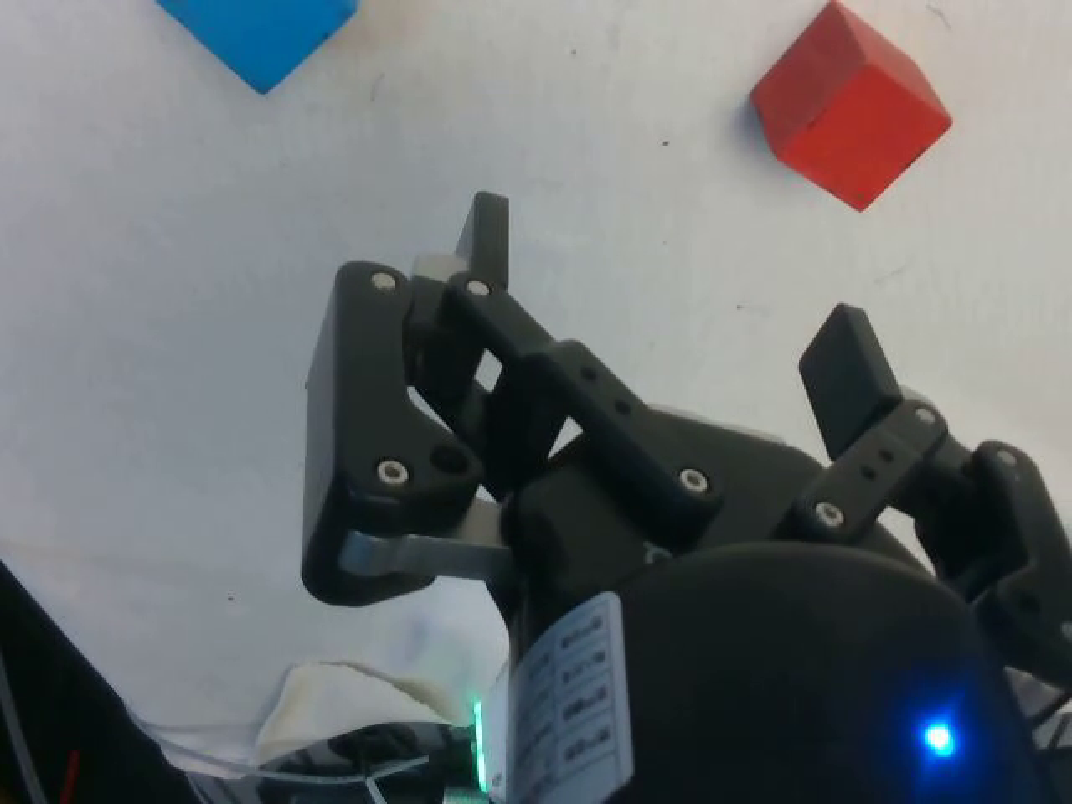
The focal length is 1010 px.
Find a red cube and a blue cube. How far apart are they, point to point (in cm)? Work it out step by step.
Red cube: pixel (850, 113), depth ≈ 38.3 cm
Blue cube: pixel (262, 37), depth ≈ 35.0 cm
Offset across the image ≈ 21.1 cm
Depth offset = 38.3 − 35.0 = 3.3 cm
Total distance = √(offset across the image² + depth offset²) = √(21.1² + 3.3²) = 21.4 cm
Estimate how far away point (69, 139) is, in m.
0.43
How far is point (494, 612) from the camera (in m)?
0.69
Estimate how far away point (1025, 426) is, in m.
0.59
